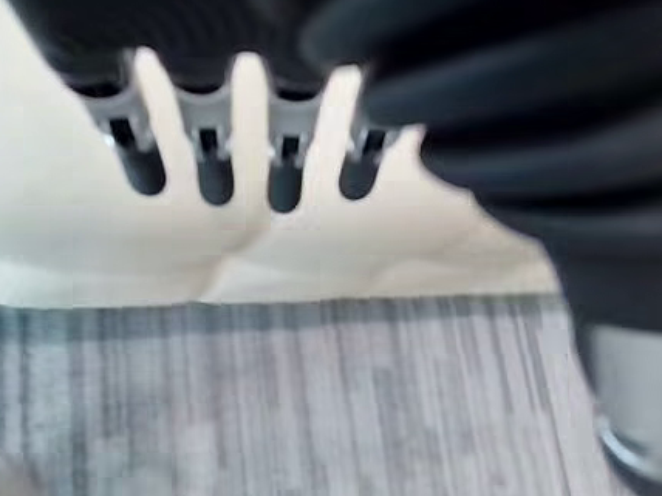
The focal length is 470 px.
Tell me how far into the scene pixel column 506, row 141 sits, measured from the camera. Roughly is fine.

3 inches

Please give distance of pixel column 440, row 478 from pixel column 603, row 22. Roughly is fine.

31 inches

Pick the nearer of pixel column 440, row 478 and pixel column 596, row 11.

pixel column 596, row 11

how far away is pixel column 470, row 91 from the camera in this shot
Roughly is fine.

3 inches

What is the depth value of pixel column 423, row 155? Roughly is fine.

4 inches

